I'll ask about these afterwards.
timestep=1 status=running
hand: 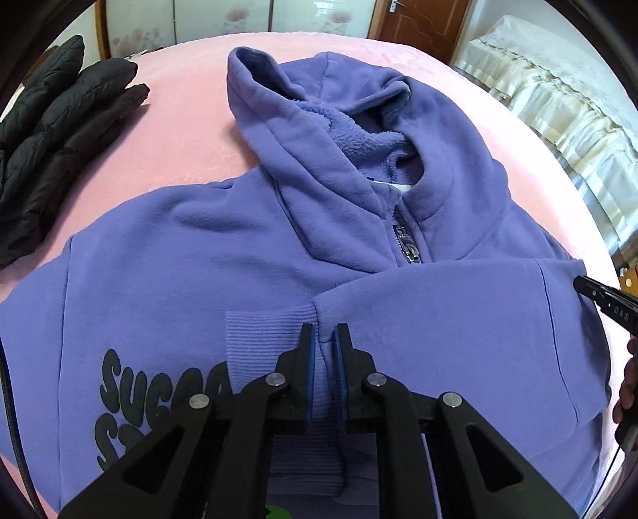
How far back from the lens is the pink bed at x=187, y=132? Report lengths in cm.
18.5 cm
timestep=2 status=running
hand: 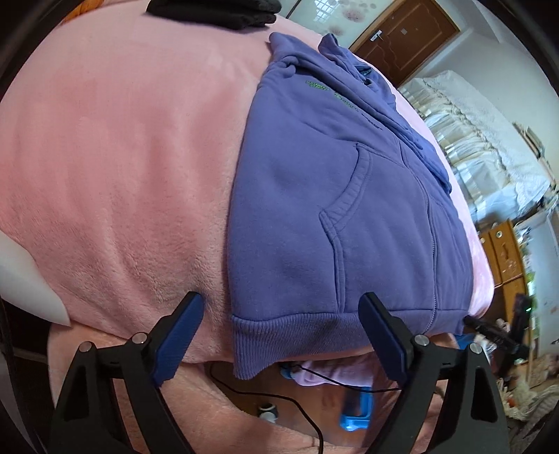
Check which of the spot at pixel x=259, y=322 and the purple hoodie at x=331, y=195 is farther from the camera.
the purple hoodie at x=331, y=195
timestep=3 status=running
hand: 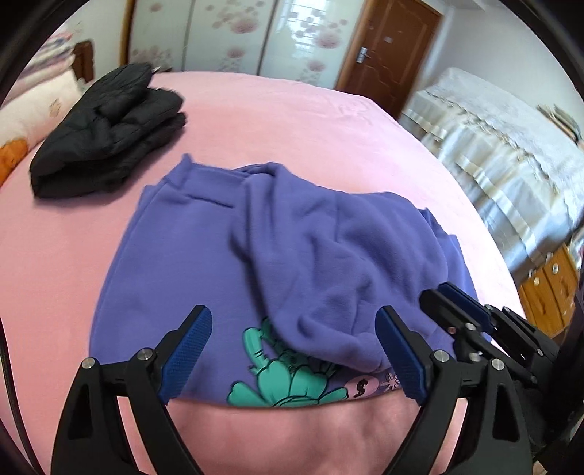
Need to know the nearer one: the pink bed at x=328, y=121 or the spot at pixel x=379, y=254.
the spot at pixel x=379, y=254
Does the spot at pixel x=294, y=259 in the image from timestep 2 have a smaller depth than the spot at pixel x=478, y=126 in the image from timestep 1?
yes
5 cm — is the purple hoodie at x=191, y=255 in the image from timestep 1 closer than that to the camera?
no
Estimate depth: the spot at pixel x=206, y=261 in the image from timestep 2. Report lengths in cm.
9.7 cm
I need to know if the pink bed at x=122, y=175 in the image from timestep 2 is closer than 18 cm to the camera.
yes
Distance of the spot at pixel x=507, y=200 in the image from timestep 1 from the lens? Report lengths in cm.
14.8 cm
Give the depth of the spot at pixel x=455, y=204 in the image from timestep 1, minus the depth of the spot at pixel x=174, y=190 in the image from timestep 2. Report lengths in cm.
4.8 cm
